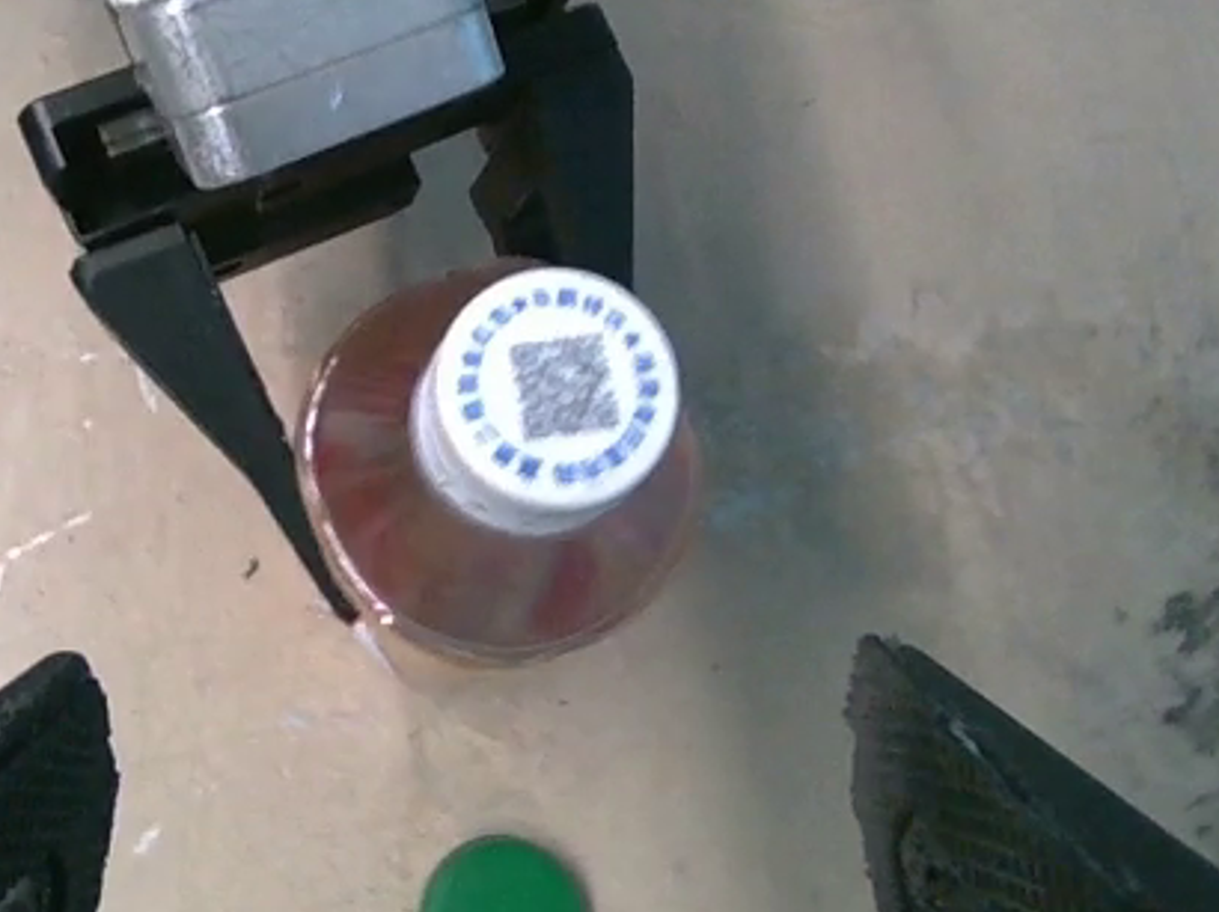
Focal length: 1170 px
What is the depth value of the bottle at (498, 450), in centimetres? approximately 13.4 cm
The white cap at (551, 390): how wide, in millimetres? approximately 29 mm
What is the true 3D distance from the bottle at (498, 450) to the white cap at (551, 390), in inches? approximately 0.4 in
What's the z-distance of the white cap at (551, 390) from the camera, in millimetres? approximately 136 mm
